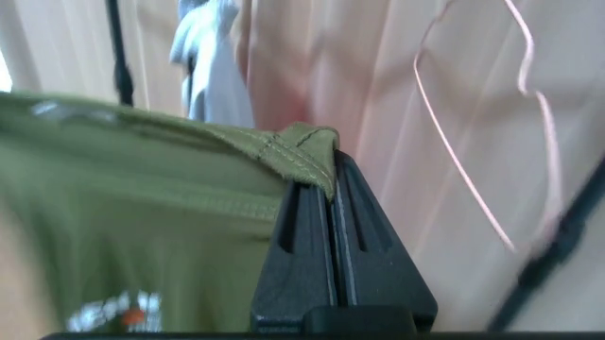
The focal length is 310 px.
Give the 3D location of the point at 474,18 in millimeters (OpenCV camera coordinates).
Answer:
(256, -227, 447)

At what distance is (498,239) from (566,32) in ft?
1.176

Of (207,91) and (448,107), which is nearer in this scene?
(207,91)

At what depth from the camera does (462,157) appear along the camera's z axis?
1.763ft

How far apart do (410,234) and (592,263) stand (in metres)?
0.307

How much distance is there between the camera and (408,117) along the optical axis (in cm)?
54.8

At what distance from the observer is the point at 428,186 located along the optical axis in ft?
1.925

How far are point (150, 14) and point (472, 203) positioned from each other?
75.8 cm

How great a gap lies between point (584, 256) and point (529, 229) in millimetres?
106

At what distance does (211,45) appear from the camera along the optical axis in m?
0.294

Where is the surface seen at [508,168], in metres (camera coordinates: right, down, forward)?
(0.352, -0.006, 0.516)

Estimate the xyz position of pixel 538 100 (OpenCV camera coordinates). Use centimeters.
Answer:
(36.0, -10.9, 45.9)

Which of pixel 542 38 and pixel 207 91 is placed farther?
pixel 542 38

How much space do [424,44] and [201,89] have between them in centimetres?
37.4

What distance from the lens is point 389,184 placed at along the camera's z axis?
0.623m

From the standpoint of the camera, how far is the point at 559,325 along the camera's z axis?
621 millimetres

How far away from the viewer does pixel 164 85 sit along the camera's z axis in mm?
740

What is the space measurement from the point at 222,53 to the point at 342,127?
344 mm

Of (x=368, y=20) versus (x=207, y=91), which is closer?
(x=207, y=91)

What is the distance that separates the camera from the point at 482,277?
627mm

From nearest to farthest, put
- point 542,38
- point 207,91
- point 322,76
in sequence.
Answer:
1. point 207,91
2. point 542,38
3. point 322,76

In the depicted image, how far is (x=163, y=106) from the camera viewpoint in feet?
2.538

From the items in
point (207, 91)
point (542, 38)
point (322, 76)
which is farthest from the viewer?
point (322, 76)
